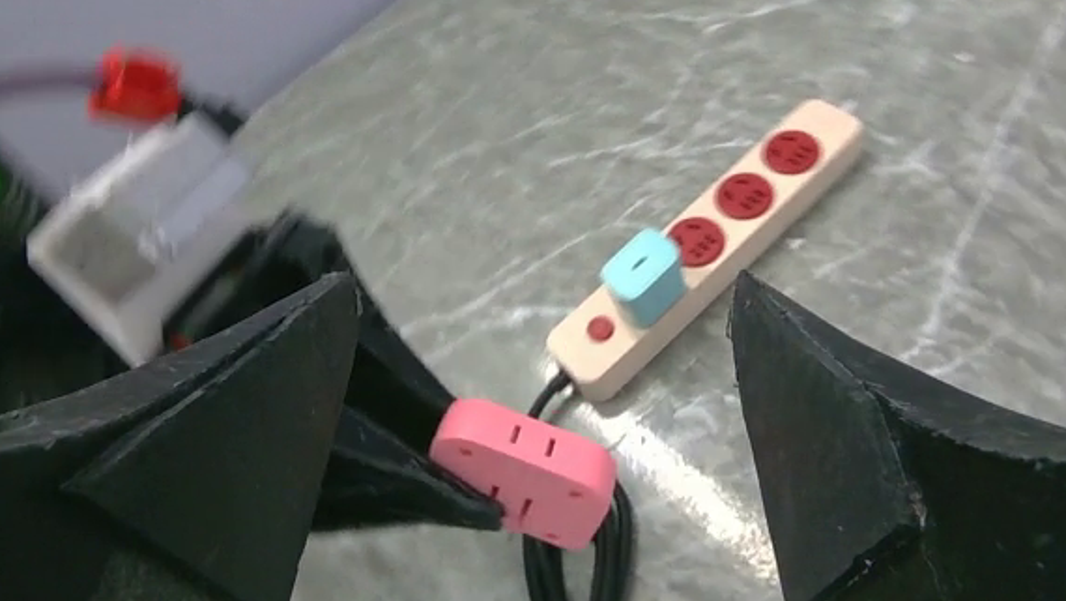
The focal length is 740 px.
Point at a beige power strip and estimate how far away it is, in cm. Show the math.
Position in the image: (778, 180)
Edge pixels: (567, 372), (839, 110)
Span in the image = √((839 - 567)² + (372 - 110)²) = 378 px
Physical span ≈ 24.5 cm
Distance = focal length × physical span / span in the image = 740 × 24.5 / 378 = 48.0 cm
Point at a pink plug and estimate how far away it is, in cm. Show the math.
Position in the image: (548, 476)
Edge pixels: (433, 440), (609, 507)
Span in the image = √((609 - 433)² + (507 - 440)²) = 188 px
Physical span ≈ 6.4 cm
Distance = focal length × physical span / span in the image = 740 × 6.4 / 188 = 25.2 cm
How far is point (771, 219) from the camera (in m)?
0.455
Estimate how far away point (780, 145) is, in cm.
47.9
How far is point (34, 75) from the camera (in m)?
0.631
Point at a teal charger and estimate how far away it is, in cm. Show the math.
Position in the image: (646, 274)
Edge pixels: (619, 304), (676, 247)
Span in the image = √((676 - 619)² + (304 - 247)²) = 81 px
Physical span ≈ 4.4 cm
Distance = focal length × physical span / span in the image = 740 × 4.4 / 81 = 40.2 cm
